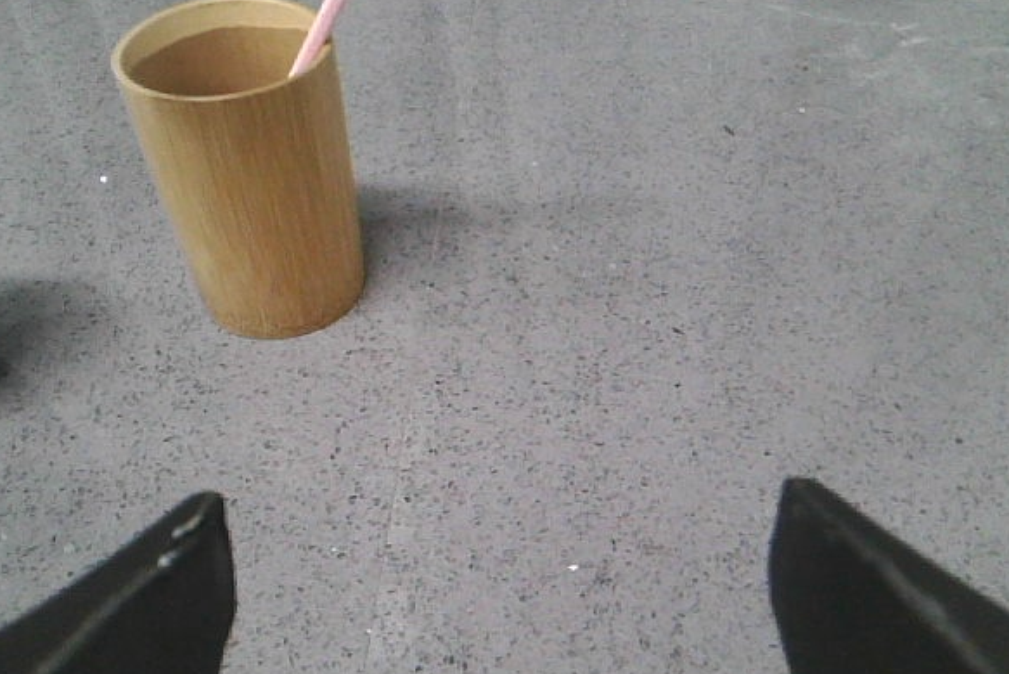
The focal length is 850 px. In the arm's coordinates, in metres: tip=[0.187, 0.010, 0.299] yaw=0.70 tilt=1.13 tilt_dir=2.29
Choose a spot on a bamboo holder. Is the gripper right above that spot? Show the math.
Bamboo holder: pixel (241, 141)
Where the gripper would land: below the image
Offset right in the image ≈ -0.101 m
Offset up in the image ≈ 0.206 m
Image right, in the arm's axes = (cos(yaw), sin(yaw)) = (cos(0.70), sin(0.70)) = (0.765, 0.644)
Image up, in the arm's axes = (-sin(yaw), cos(yaw)) = (-0.644, 0.765)
Move = offset right * image right + offset up * image up = -0.101 * (0.765, 0.644) + 0.206 * (-0.644, 0.765) = (-0.210, 0.093) m
Target = tip + move = (0.187, 0.010) + (-0.210, 0.093) = (-0.023, 0.103) m
Distance to move = sqrt((-0.210)^2 + 0.093^2) = 0.230 m
Lined up (within 0.02 m)? 0.230 >= 0.02, so no
